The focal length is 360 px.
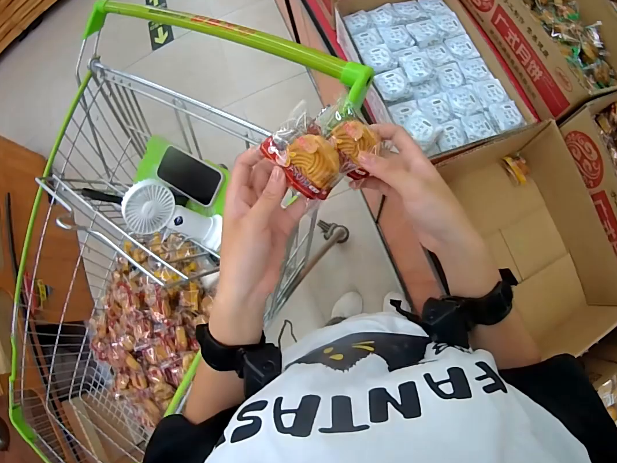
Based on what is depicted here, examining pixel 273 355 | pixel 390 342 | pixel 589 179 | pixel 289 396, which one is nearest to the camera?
pixel 289 396

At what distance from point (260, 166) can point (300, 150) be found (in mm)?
60

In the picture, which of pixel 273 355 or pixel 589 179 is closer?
pixel 273 355

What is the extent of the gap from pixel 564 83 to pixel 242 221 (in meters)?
0.572

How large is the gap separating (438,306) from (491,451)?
0.155m

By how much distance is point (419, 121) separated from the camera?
0.581 meters

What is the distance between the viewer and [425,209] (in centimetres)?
27.1

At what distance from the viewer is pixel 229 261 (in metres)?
0.280

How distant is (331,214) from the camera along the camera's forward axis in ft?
4.364

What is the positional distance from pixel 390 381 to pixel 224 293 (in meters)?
0.151

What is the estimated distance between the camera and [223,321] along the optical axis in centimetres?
29.7

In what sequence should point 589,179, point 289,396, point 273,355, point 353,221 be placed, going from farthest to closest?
point 353,221, point 589,179, point 273,355, point 289,396

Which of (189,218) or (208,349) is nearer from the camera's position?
(208,349)

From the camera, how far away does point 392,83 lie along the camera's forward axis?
0.599 metres

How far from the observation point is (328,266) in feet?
4.451

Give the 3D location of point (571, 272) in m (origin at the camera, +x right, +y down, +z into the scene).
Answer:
(0.545, 0.081, 0.586)

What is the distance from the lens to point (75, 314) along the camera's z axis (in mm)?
1285

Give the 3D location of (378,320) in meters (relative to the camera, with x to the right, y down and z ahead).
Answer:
(0.090, 0.115, 0.444)

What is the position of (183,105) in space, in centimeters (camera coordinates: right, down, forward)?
(-21.3, -21.1, 54.7)

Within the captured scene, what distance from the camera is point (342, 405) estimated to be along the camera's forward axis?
0.223 meters

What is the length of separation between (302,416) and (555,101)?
64.7 centimetres

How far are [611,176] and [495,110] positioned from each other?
0.251 metres
